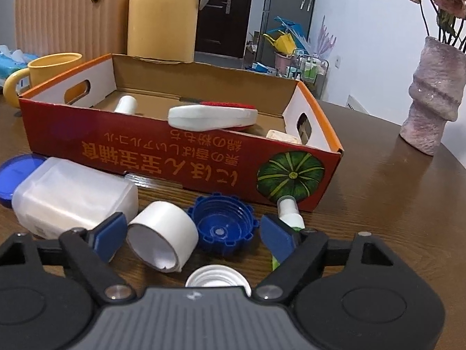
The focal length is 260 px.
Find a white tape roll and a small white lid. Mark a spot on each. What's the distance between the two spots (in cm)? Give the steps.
White tape roll: pixel (162, 236), depth ≈ 14.5 cm
Small white lid: pixel (208, 275), depth ≈ 15.2 cm
Offset across the image ≈ 4.0 cm
Depth offset = 15.2 − 14.5 = 0.7 cm
Straight-line distance = √(offset across the image² + depth offset²) = √(4.0² + 0.7²) = 4.1 cm
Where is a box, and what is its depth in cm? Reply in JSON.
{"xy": [252, 167], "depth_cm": 21.3}
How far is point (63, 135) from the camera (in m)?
0.24
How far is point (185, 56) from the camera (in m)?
0.48
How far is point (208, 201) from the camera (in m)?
0.20
